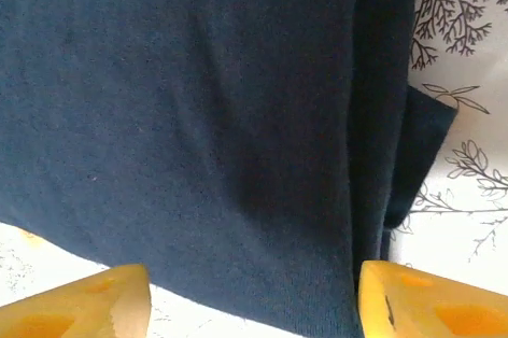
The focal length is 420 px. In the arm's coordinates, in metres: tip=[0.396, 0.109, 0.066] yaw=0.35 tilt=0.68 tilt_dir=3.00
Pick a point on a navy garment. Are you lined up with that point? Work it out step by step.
Navy garment: pixel (161, 50)
Spot straight below the gripper: (301, 247)
Gap right in the picture: about -0.048 m
Gap up in the picture: about 0.054 m
Picture right, in the arm's axes = (cos(yaw), sin(yaw)) = (cos(0.35), sin(0.35)) = (0.939, 0.343)
Picture up, in the arm's axes = (-sin(yaw), cos(yaw)) = (-0.343, 0.939)
Move = gap right * picture right + gap up * picture up = -0.048 * (0.939, 0.343) + 0.054 * (-0.343, 0.939) = (-0.064, 0.034) m
Target = tip + move = (0.396, 0.109) + (-0.064, 0.034) = (0.332, 0.143) m
Distance to move = sqrt((-0.064)^2 + 0.034^2) = 0.072 m
Lined up (within 0.02 m)? 0.072 >= 0.02, so no
